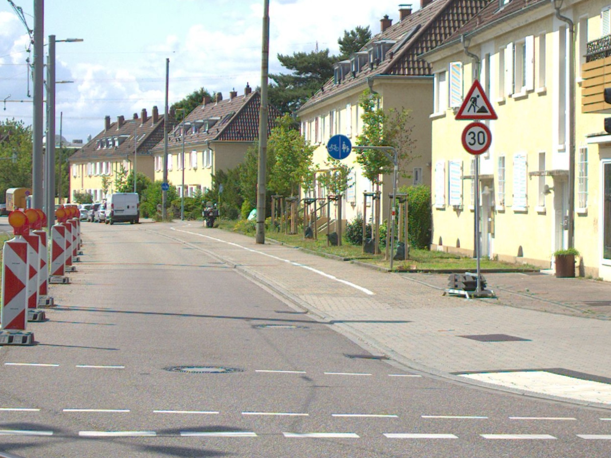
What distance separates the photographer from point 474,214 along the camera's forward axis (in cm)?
5069

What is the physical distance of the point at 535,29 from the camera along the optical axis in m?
43.3

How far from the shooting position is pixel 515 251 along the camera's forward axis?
4547 cm

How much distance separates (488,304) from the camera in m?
28.8

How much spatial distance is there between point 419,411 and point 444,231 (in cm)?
4167

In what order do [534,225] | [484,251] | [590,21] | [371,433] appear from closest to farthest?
[371,433], [590,21], [534,225], [484,251]

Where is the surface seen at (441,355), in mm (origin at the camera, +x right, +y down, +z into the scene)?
(1573, 1461, 19648)

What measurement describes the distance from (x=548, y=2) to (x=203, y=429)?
109ft

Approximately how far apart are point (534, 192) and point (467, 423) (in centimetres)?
3047

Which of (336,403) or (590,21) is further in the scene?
(590,21)

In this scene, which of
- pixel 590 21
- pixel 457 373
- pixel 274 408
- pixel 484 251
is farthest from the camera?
pixel 484 251

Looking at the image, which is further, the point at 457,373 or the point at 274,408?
the point at 457,373

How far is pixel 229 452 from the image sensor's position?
11.0m

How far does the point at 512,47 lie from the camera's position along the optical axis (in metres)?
46.0

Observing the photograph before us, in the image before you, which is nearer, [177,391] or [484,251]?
[177,391]

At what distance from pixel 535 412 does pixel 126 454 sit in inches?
176

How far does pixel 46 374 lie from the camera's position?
16176 mm

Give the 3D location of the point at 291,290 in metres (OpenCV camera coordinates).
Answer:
(-0.26, 1.20, 33.12)

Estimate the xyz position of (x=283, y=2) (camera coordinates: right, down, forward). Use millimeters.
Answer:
(-856, -8576, 64441)

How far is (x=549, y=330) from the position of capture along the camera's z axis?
22.8 metres

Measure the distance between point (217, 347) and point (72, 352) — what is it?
2.22m

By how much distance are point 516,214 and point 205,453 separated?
3504 centimetres

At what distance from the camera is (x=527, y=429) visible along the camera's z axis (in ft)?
41.8
